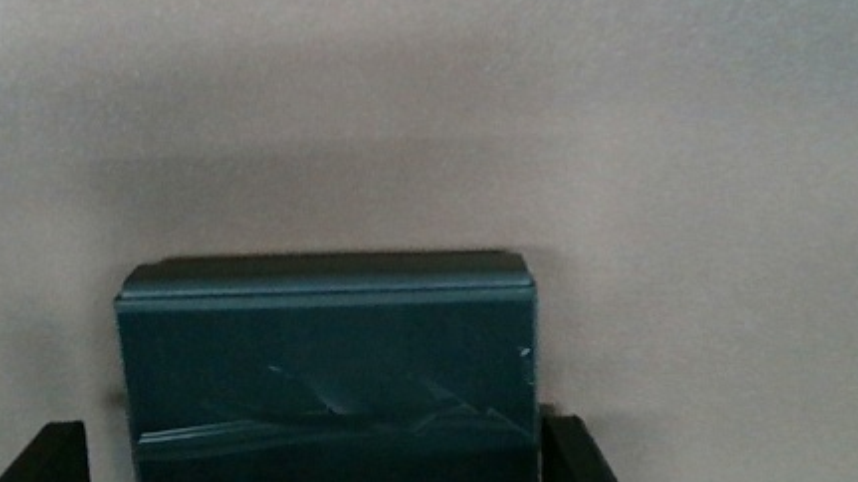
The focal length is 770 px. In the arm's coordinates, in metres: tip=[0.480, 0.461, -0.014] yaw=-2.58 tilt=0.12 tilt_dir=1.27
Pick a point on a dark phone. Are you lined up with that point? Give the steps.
Dark phone: pixel (333, 439)
Going straight down, the gripper lands at: (316, 433)
Offset right in the image: about 0.008 m
Offset up in the image: about 0.018 m
Image right, in the arm's axes = (cos(yaw), sin(yaw)) = (cos(-2.58), sin(-2.58)) = (-0.846, -0.533)
Image up, in the arm's axes = (-sin(yaw), cos(yaw)) = (0.533, -0.846)
Move = offset right * image right + offset up * image up = 0.008 * (-0.846, -0.533) + 0.018 * (0.533, -0.846) = (0.003, -0.019) m
Goal = tip + move = (0.480, 0.461) + (0.003, -0.019) = (0.483, 0.442) m
Distance to move = sqrt(0.003^2 + (-0.019)^2) = 0.019 m
Lined up (within 0.02 m)? 0.019 < 0.02, so yes
